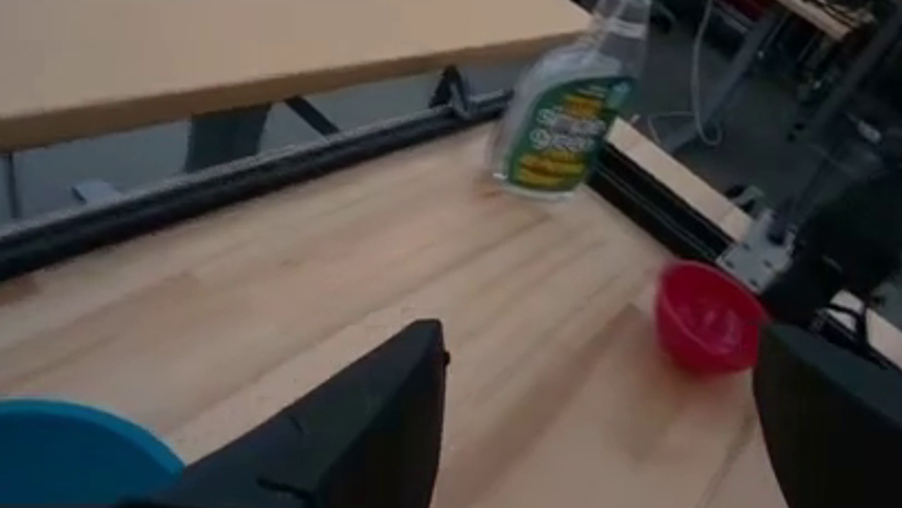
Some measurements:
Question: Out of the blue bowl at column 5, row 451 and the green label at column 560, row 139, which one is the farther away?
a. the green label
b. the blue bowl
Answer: a. the green label

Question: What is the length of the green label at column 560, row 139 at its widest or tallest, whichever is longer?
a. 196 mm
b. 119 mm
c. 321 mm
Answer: b. 119 mm

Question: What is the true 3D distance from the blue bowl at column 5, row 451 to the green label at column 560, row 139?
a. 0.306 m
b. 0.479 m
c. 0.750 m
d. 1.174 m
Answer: b. 0.479 m

